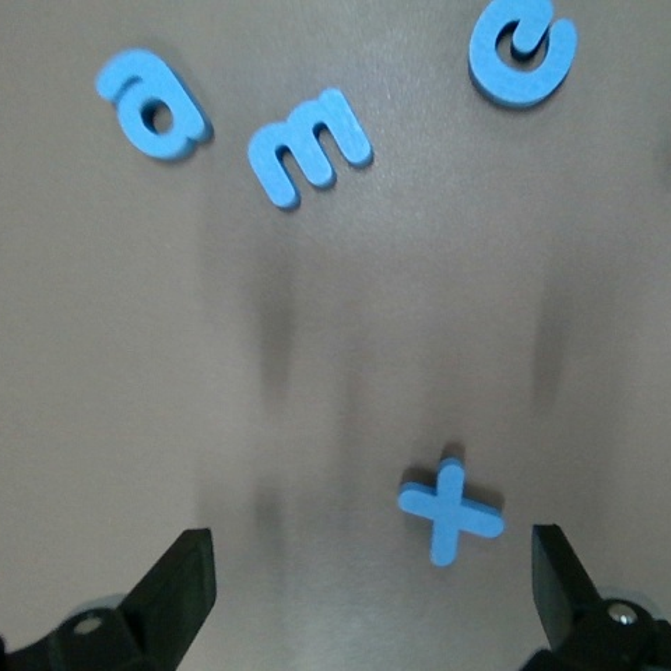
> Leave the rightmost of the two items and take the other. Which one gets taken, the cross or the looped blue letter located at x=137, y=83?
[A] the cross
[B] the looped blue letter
B
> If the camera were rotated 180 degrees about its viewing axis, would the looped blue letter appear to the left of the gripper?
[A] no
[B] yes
A
